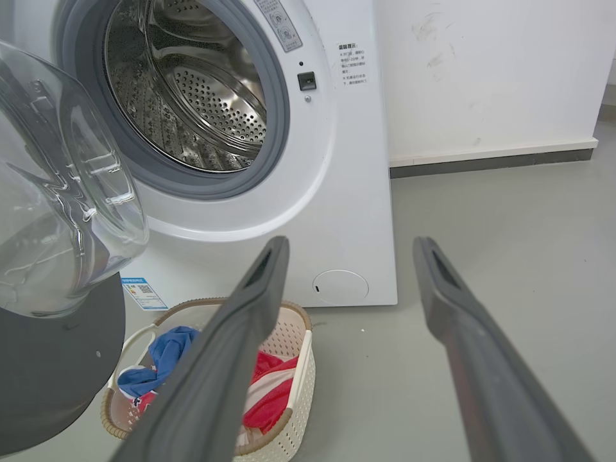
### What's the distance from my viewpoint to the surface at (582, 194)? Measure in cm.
82.0 cm

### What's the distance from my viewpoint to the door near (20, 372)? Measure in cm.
27.6 cm

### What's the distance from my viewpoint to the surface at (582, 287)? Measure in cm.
60.5 cm

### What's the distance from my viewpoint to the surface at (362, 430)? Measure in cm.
51.6 cm

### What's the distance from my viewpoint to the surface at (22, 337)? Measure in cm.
29.0 cm

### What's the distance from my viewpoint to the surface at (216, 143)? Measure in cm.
88.5 cm

